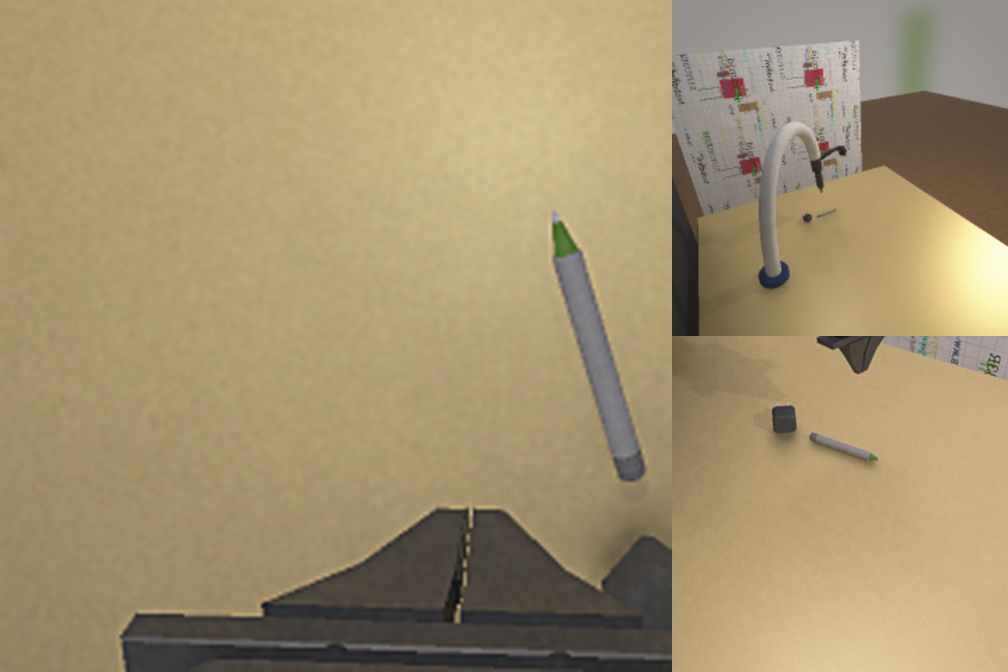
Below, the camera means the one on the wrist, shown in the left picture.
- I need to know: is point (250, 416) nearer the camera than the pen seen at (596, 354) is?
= nope
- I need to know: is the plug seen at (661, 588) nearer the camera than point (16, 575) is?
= yep
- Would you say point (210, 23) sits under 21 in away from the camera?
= yep
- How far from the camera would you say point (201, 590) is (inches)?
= 11.3
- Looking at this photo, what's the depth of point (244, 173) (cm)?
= 24.1
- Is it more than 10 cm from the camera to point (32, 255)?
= yep
